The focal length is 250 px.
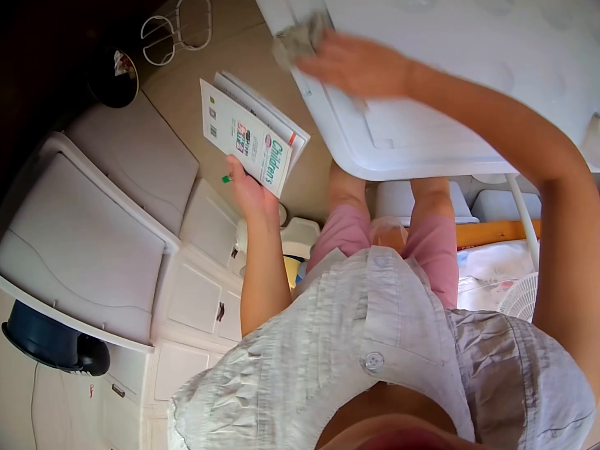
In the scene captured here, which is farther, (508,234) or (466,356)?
(508,234)

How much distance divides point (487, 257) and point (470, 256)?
0.259 ft

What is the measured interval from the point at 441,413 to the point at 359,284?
121 millimetres

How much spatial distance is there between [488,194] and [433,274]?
2.818 ft

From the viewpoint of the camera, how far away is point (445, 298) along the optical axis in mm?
437

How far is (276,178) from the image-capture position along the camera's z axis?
15.45 inches

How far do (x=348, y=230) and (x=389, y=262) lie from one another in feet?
1.228

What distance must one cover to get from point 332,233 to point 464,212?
0.675 m

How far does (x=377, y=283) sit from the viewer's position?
0.590ft

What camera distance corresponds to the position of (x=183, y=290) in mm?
1084

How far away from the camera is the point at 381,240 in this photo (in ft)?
2.832

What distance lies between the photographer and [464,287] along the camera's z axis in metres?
0.774

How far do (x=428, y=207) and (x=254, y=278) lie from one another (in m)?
0.422

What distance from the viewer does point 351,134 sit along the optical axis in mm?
427

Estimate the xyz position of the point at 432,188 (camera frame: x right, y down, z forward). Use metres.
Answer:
(0.327, -0.094, 0.566)

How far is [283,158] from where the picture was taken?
346mm

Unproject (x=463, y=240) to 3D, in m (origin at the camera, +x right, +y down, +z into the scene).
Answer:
(0.617, 0.051, 0.810)

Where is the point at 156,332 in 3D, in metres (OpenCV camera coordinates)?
(-0.640, 0.460, 0.909)

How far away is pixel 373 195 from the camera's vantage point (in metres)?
1.162
